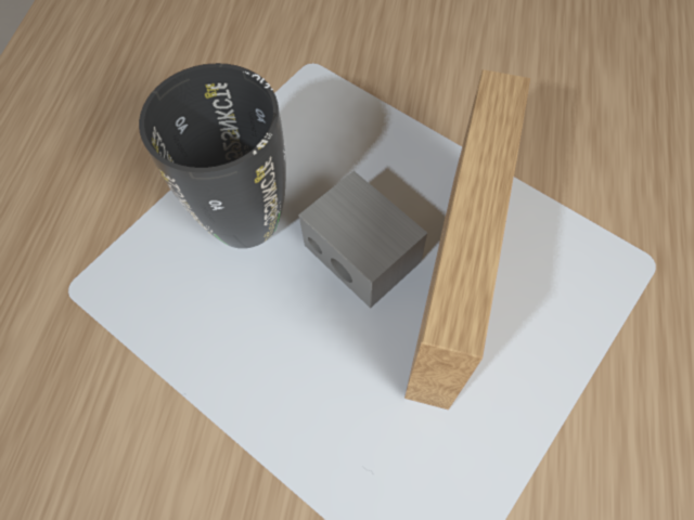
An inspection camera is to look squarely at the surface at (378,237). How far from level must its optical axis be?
90°.
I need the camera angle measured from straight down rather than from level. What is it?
26°.
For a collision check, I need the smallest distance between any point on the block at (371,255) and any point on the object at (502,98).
0.011 m.
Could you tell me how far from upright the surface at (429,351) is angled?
0°.
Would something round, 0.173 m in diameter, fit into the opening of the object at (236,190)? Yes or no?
No.
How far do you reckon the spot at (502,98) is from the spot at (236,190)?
0.180 m.
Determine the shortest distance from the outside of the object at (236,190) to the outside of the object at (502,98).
0.116 m.
